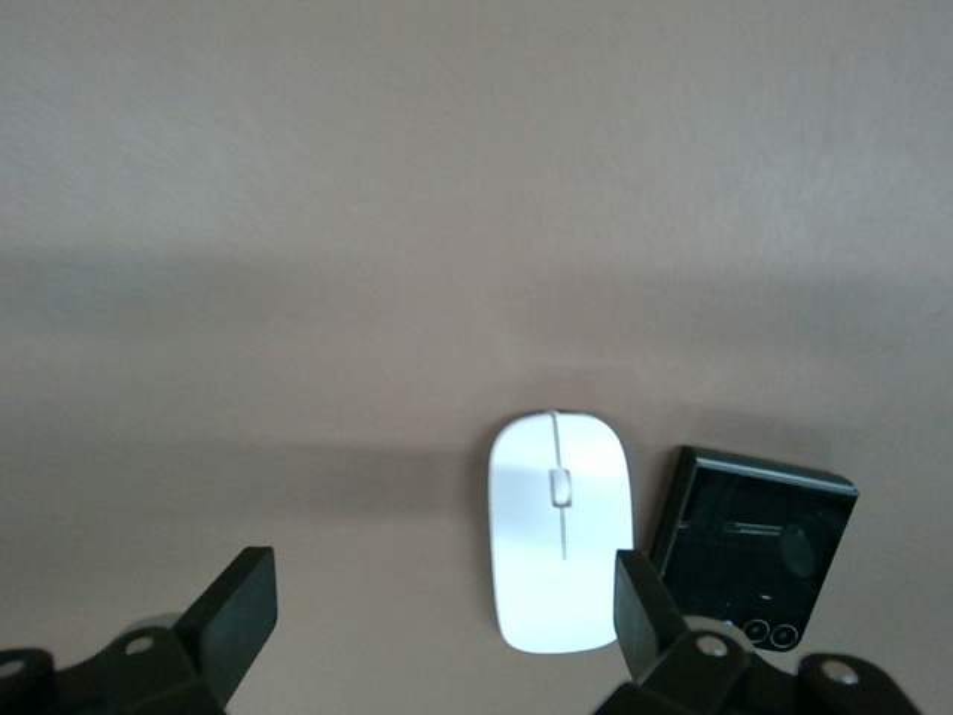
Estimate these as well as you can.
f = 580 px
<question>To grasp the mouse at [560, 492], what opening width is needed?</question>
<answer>5.7 cm</answer>
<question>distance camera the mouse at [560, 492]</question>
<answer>22.8 cm</answer>
